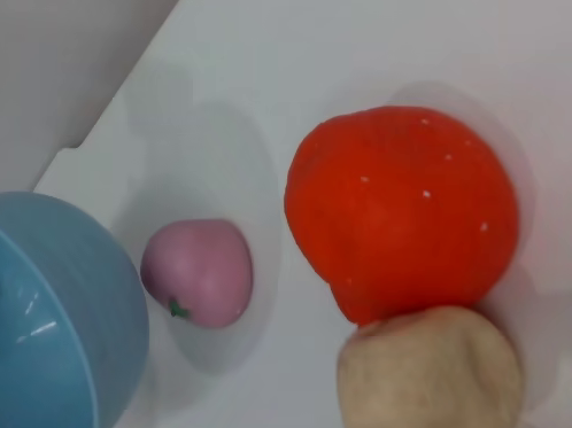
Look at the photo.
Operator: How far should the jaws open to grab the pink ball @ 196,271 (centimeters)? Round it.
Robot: 6 centimeters
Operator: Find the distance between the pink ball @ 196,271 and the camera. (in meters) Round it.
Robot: 0.36 meters
